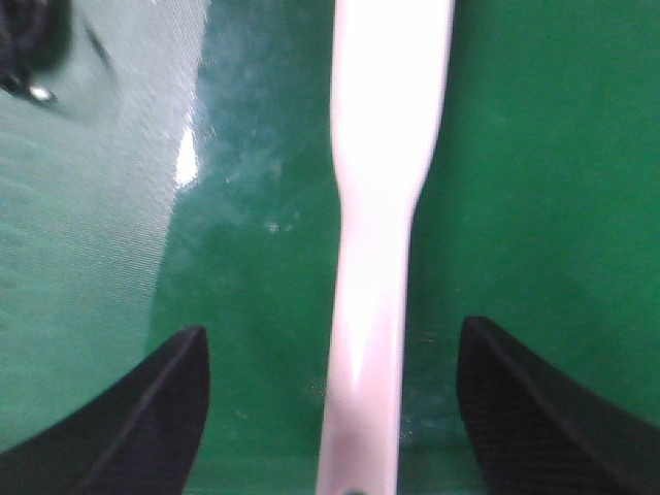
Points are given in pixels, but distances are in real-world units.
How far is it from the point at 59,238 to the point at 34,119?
5.4 cm

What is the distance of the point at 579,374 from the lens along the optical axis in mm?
246

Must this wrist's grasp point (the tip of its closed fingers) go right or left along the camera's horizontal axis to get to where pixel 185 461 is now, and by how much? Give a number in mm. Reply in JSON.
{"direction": "left", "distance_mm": 29}

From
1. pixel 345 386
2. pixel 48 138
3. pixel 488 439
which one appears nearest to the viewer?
pixel 488 439

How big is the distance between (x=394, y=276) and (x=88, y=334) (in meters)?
0.152

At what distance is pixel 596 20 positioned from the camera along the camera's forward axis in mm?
231

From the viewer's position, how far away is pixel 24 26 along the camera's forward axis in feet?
0.713

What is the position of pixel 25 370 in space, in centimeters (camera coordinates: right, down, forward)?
(-14.3, 6.5, 23.8)

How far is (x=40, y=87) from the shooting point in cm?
22.7

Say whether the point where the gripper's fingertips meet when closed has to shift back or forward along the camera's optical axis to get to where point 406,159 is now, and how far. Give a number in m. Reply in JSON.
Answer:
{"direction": "forward", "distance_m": 0.058}

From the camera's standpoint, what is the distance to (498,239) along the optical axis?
239 millimetres

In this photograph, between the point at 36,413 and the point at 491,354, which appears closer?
the point at 491,354

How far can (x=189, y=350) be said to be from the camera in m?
0.103

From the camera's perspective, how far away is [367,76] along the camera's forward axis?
0.176 metres

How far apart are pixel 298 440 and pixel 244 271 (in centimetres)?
8.6

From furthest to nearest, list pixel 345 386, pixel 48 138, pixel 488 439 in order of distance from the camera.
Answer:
pixel 48 138 > pixel 345 386 > pixel 488 439

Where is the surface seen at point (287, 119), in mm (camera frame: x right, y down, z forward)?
(-20, -51, 231)

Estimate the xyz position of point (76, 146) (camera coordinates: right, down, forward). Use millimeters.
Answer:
(-115, -38, 230)

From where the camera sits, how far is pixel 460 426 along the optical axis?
0.362 ft

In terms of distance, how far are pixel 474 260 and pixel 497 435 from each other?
15.3cm

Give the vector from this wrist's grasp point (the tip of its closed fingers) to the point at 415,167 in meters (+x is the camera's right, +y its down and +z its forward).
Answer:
(0.029, -0.053, 0.060)

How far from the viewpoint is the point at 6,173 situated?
23.1 centimetres

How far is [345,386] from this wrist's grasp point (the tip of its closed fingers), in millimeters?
50

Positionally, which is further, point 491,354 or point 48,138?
point 48,138

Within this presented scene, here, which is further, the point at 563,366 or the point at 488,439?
the point at 563,366

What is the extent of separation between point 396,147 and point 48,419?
0.205 meters

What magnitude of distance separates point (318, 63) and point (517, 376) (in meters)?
0.175
